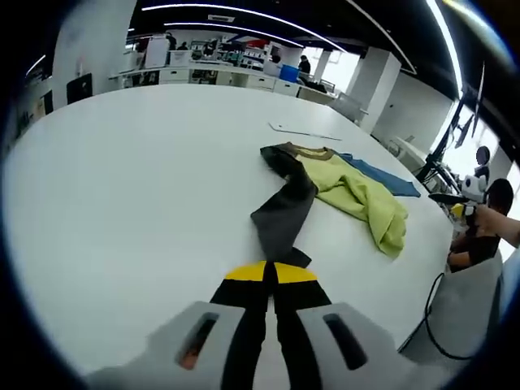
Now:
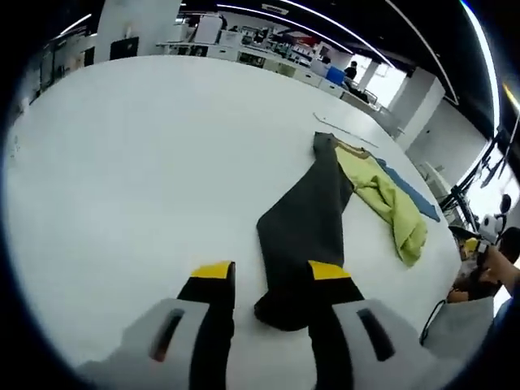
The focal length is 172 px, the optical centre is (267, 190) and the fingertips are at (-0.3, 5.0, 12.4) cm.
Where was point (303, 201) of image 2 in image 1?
[266, 222]
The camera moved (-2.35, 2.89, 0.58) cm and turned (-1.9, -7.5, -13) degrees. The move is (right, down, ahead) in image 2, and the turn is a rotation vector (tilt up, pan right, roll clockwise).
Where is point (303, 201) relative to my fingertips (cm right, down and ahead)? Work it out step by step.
In image 1: (266, 222)
Lens distortion: small
With the camera's turn undone = (266, 222) rotated by (1.9, 7.5, 13) degrees = (282, 218)
Disparity in x = 282 − 303 = -21 px
Pixels from centre = 282 − 267 = 15 px
Depth = (focal length × move right − pixels from centre × move ahead) / disparity = (172 × (-2.35) − 15 × 0.58) / (-21) = (-404.2 − 8.7) / (-21) = -412.9 / (-21) = 19.7 cm
Right of the camera = (x − centre x) × depth / focal length = (303 − 267) × 19.7 / 172 = 4.1 cm
Down from the camera = (y − centre y) × depth / focal length = (201 − 190) × 19.7 / 172 = 1.3 cm
From the fingertips = (right, down, depth) − fingertips = (4.1, 1.3, 19.7) − (-0.3, 5.0, 12.4) = (4.4, -3.7, 7.3) cm
Would closing now pinch that exact spot? no
